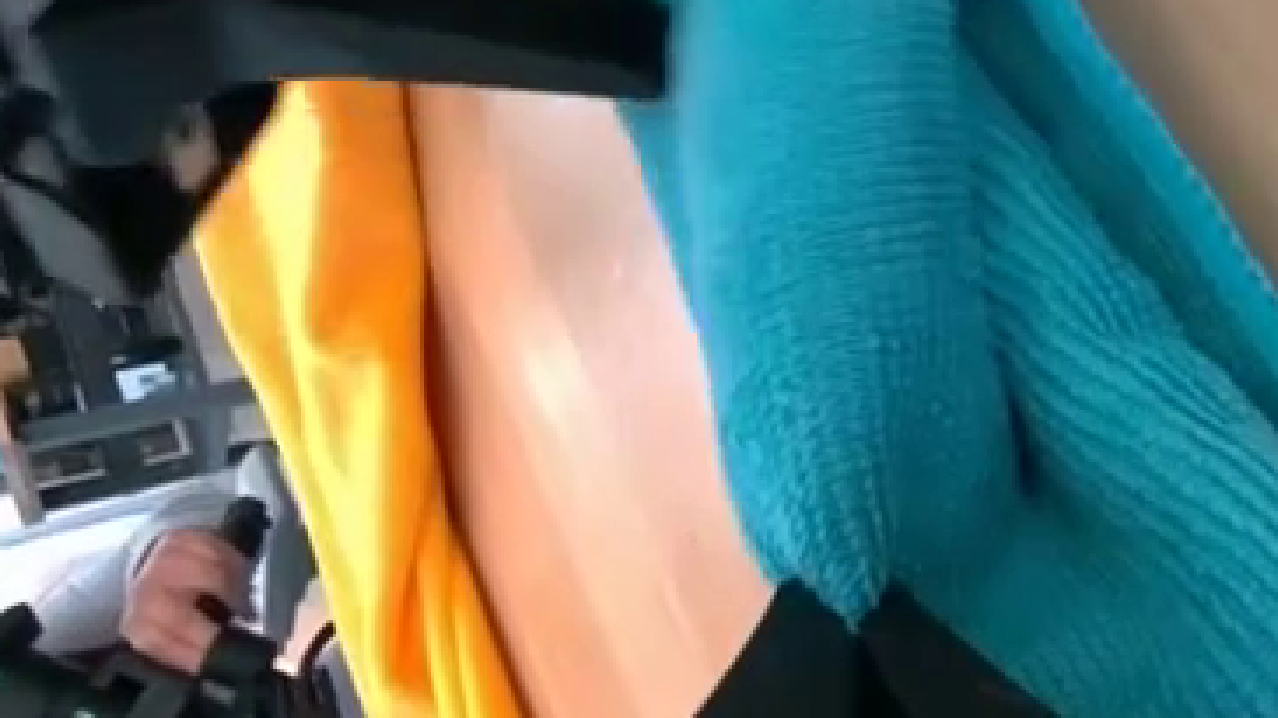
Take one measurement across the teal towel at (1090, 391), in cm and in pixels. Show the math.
Actual size ≈ 5.0 cm
Opposite edges: (801, 578), (1266, 278)
Size in the image = √((1266 - 801)² + (578 - 278)²) = 553 px
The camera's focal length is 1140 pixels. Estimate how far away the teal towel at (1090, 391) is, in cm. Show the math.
Depth = focal length × actual size / size in the image = 1140 × 5.0 / 553 = 10.3 cm
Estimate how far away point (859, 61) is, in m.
0.11
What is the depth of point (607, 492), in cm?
24.6
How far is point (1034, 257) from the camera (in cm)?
10.9
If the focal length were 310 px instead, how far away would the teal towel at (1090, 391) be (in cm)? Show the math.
Depth = focal length × actual size / size in the image = 310 × 5.0 / 553 = 2.8 cm
